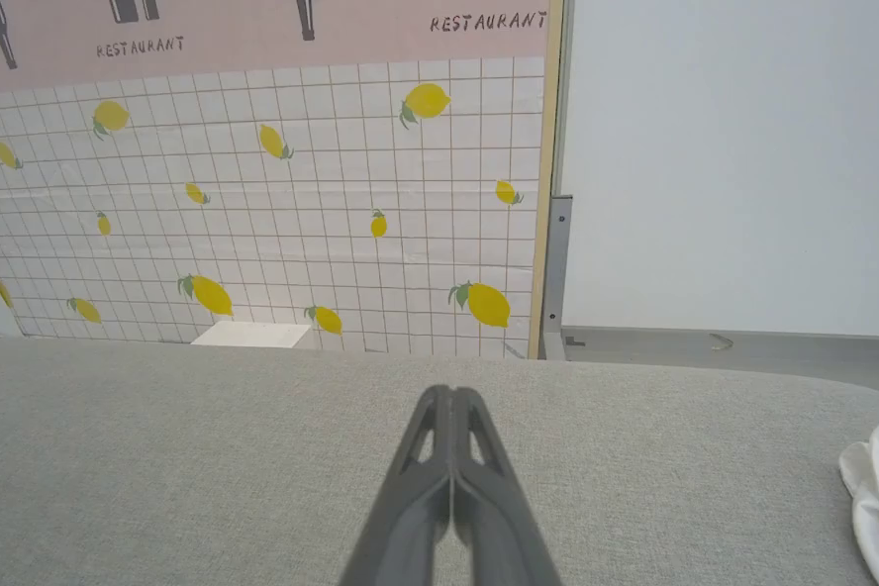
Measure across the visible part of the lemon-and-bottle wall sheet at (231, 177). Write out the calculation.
Physical size ~ 47.9 cm
Edge pixels: (231, 72), (231, 319)
Size in pixels = 319 - 72 = 247 px
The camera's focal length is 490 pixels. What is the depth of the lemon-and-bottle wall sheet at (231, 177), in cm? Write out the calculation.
Depth = focal length * physical size / size in pixels = 490 * 47.9 / 247 = 95.0 cm
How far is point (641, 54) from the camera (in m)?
0.85
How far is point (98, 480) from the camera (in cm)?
31.4
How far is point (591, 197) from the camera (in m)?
0.98
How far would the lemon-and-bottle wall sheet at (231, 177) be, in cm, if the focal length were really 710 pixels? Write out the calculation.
Depth = focal length * physical size / size in pixels = 710 * 47.9 / 247 = 137.7 cm
